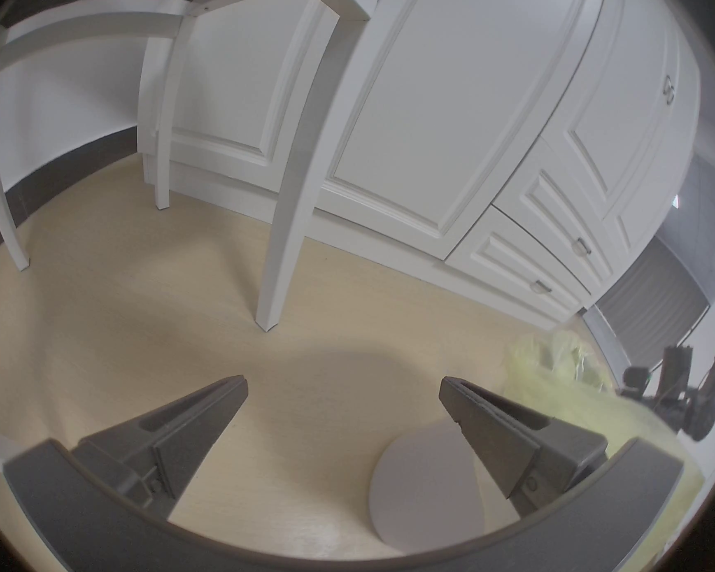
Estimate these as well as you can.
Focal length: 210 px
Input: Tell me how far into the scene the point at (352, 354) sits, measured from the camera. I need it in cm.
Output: Estimated at 33.2 cm.
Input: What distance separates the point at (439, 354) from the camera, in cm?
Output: Its depth is about 41.7 cm.
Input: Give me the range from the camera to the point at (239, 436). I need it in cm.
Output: The depth is 18.7 cm.
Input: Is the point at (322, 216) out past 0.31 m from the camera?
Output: yes
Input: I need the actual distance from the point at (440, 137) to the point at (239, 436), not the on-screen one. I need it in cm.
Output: Straight line: 53.3 cm.
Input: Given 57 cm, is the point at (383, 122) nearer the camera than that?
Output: yes
